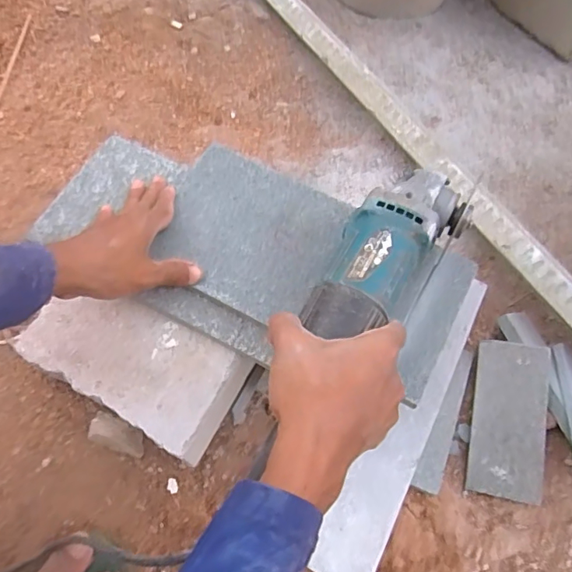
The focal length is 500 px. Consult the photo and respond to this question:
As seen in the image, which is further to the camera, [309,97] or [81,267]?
[309,97]

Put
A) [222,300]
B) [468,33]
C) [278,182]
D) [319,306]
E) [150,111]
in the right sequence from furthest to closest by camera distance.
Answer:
[468,33]
[150,111]
[278,182]
[222,300]
[319,306]

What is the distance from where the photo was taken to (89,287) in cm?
39.1

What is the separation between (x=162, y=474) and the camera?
488 mm

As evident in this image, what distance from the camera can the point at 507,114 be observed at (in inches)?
28.04

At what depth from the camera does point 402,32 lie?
77.0 cm

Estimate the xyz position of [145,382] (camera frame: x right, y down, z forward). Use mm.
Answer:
(-127, 87, 451)

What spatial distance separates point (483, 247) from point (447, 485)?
269 millimetres

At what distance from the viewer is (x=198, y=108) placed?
0.702 metres

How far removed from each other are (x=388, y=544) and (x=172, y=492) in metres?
0.208

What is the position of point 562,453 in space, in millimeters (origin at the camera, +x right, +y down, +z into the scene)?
(277, 167, 505)

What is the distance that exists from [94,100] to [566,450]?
72.7 cm

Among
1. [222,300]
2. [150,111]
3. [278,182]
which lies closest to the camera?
[222,300]

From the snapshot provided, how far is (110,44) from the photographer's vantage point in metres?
0.763

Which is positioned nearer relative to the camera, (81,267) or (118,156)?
(81,267)

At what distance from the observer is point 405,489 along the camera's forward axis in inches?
18.46

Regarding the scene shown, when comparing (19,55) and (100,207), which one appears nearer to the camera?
(100,207)

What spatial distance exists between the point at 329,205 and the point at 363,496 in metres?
0.277

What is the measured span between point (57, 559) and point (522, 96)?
2.623 feet

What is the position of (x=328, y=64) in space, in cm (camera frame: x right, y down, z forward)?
(5.9, -30.7, 69.1)

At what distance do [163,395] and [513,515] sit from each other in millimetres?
353

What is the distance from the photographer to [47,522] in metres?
0.465

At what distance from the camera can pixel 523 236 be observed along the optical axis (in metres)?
0.531
